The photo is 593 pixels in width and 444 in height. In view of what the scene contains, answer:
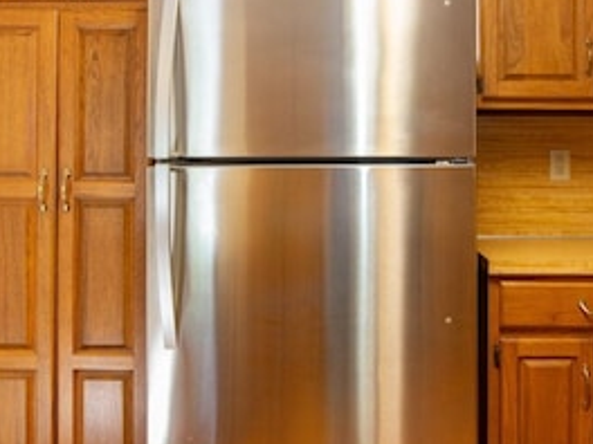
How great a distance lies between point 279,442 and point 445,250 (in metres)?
0.62

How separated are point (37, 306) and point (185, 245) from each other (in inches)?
23.5

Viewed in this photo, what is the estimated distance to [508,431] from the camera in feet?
6.49

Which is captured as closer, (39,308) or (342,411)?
(342,411)

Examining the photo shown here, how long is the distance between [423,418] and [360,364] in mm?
207

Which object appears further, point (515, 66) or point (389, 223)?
point (515, 66)

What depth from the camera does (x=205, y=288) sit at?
1.77 meters

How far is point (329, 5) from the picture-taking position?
1721mm

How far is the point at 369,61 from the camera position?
1.72 m

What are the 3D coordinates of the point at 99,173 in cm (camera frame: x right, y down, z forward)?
(-55, -14, 208)

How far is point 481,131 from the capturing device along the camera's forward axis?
257 centimetres

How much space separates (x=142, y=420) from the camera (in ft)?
6.77

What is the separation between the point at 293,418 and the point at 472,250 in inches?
23.6

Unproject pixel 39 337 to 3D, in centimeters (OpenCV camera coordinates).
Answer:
(-72, 32, 210)

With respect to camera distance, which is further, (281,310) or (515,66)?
(515,66)

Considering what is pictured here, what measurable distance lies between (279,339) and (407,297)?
33 cm

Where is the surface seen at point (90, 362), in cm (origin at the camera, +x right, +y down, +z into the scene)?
(-57, 39, 209)

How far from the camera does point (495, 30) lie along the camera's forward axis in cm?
225

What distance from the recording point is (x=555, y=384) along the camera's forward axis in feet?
6.45

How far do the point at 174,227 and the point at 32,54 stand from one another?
0.73 metres

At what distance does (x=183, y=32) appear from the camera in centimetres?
177
